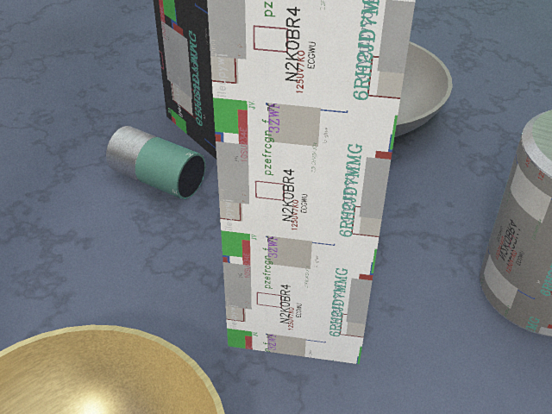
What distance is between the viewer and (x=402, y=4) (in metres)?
0.230

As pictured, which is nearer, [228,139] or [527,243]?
[228,139]

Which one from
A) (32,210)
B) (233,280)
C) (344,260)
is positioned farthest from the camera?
(32,210)

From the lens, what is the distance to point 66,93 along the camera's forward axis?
0.564 metres

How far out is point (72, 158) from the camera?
499 millimetres

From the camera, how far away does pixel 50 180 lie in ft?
1.572

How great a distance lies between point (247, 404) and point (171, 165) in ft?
0.560

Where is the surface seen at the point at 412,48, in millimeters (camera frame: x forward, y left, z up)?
(559, -112, 130)

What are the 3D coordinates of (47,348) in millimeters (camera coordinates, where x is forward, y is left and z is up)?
(326, 109, -68)

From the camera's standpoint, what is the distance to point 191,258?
424 mm

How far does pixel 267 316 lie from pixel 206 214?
0.123 metres

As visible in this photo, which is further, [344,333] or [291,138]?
[344,333]

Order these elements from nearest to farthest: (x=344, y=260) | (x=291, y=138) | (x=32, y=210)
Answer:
(x=291, y=138) → (x=344, y=260) → (x=32, y=210)

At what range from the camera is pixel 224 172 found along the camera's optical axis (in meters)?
0.291

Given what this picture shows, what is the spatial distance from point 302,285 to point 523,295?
12.6 cm

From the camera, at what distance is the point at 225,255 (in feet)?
1.069

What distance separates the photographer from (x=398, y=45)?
24.0cm

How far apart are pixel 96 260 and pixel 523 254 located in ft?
0.820

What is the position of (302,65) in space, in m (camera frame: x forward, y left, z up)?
(0.252, -0.010, 0.052)

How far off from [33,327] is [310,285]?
0.165 m

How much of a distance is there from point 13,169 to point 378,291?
0.274 meters

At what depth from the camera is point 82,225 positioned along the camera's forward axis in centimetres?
44.5
